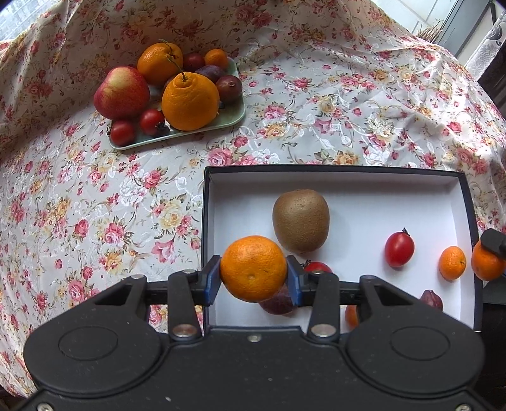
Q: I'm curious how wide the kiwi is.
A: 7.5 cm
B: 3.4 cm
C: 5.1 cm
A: C
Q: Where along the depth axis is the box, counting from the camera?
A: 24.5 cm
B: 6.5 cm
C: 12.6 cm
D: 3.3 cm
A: A
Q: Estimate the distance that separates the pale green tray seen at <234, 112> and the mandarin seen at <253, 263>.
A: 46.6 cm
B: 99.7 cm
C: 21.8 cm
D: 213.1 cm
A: C
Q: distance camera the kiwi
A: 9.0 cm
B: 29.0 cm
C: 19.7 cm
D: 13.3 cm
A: C
